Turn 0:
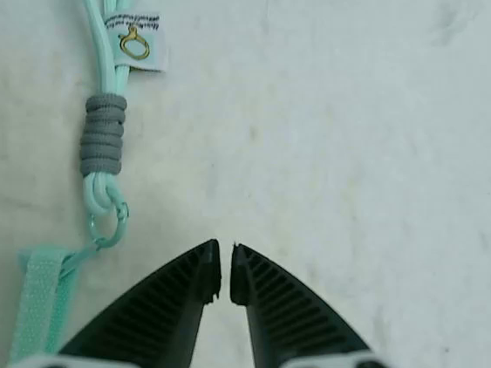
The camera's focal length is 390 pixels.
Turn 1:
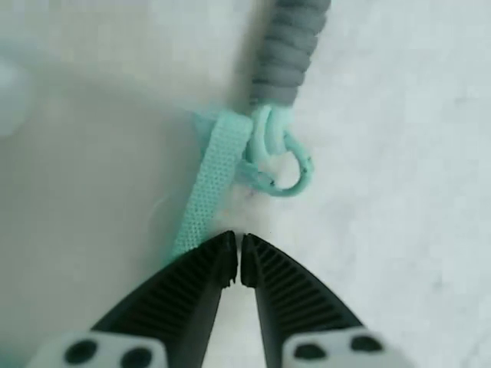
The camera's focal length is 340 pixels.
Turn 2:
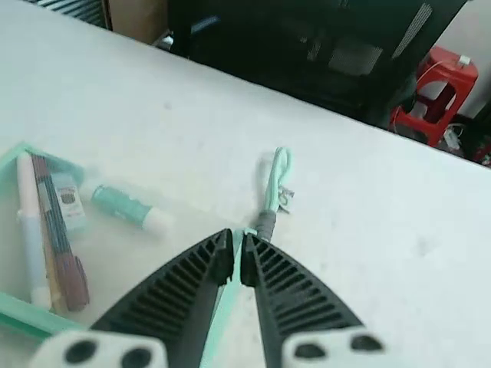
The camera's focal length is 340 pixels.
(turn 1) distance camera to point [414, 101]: 15 cm
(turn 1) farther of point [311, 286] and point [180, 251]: point [180, 251]
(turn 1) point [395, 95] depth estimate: 15 cm
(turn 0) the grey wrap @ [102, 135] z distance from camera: 18 cm
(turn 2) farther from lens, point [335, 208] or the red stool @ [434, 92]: the red stool @ [434, 92]
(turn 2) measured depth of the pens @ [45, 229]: 25 cm
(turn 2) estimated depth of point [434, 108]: 166 cm
